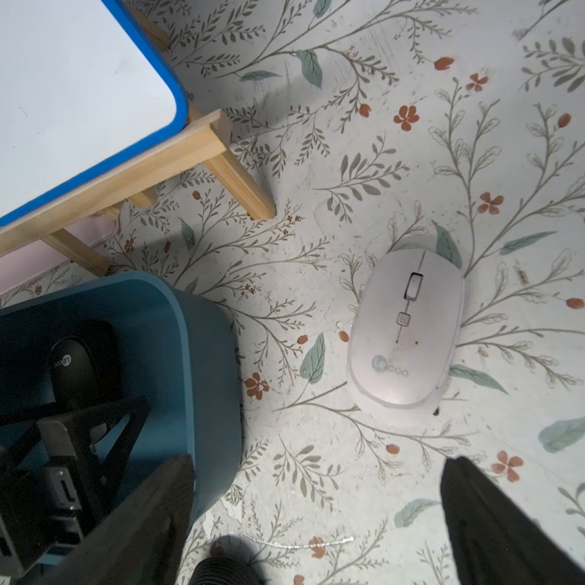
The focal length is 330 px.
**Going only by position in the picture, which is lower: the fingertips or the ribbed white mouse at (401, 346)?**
The fingertips

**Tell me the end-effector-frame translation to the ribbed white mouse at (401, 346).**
43 millimetres right; 21 millimetres down; 87 millimetres forward

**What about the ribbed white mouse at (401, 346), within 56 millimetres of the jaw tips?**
No

